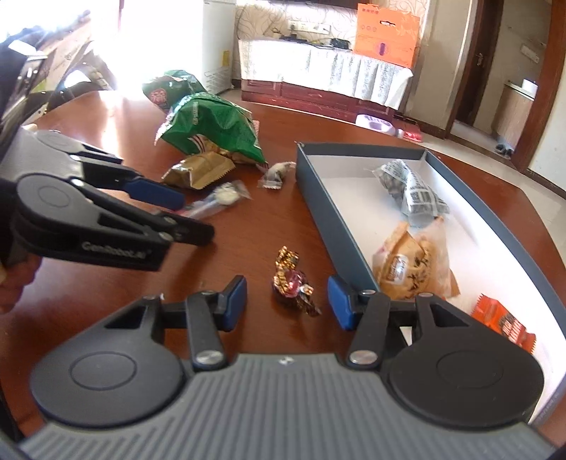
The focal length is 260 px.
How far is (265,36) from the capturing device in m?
1.89

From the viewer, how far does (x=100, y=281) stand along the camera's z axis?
159 mm

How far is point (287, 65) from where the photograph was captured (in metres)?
1.65

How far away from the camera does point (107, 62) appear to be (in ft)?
3.25

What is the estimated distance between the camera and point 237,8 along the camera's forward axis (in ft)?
5.74

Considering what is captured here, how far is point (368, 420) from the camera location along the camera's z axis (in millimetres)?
40

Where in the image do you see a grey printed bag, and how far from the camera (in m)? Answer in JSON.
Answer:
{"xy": [414, 191], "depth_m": 0.217}

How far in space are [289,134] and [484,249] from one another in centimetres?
29.8

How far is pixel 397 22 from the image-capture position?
1191 mm

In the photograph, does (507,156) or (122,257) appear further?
(507,156)

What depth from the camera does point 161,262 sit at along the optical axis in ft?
0.43

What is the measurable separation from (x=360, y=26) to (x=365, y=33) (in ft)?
0.19

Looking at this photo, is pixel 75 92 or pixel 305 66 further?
pixel 305 66

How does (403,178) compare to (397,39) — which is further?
(397,39)

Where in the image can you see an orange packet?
[506,324]

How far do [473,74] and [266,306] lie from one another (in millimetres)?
3763

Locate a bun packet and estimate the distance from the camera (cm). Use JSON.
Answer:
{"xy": [410, 262], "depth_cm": 14.5}

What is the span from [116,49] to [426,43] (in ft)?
8.31

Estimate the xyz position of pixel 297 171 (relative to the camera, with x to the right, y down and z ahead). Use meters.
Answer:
(0.011, -0.046, 0.263)

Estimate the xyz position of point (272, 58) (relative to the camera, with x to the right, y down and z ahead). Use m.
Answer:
(-0.100, -1.122, 1.638)

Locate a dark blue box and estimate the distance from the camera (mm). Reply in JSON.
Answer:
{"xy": [329, 212], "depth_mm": 189}
